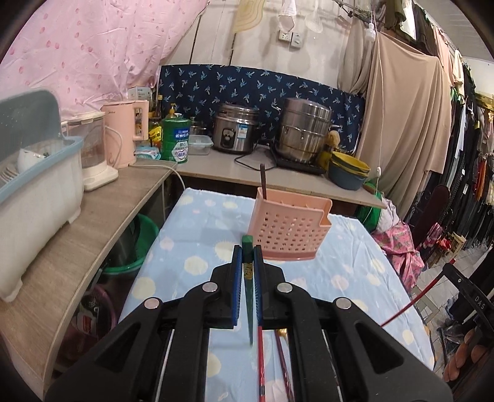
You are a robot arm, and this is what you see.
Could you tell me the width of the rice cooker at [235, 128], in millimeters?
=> My estimate is 234 mm.
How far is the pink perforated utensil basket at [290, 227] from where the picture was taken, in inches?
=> Looks like 15.1 in.
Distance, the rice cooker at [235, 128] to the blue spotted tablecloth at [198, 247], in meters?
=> roughly 0.705 m
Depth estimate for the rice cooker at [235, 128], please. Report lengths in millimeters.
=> About 923 mm from the camera.
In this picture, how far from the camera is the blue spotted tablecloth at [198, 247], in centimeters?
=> 40.2 cm from the camera.
